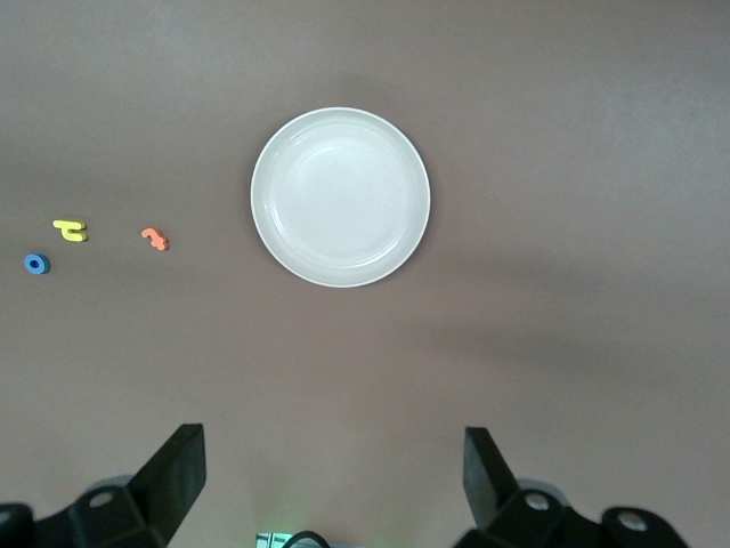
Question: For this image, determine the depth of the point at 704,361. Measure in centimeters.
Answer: approximately 55.9 centimeters

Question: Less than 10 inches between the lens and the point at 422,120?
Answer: no

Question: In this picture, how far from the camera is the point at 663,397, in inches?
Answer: approximately 22.7 inches

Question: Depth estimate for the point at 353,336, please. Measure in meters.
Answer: approximately 0.564 meters

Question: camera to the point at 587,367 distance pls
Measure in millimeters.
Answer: approximately 566 millimeters

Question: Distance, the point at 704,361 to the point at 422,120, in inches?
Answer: approximately 18.5 inches

